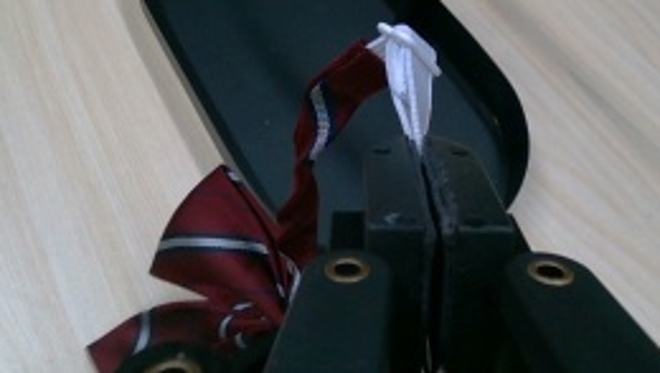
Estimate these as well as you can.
1. How far is point (x=115, y=191) from where the picture was taken?
[A] 57.4 centimeters
[B] 13.8 centimeters
[C] 28.1 centimeters
[D] 117.1 centimeters
C
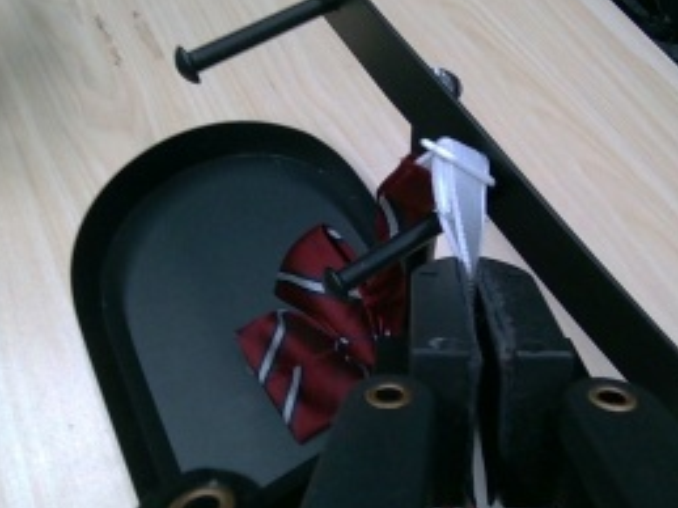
2. How far is point (x=362, y=77) from where the picture was taken?
[A] 38.0 centimeters
[B] 23.0 centimeters
[C] 62.8 centimeters
[D] 103.7 centimeters
A
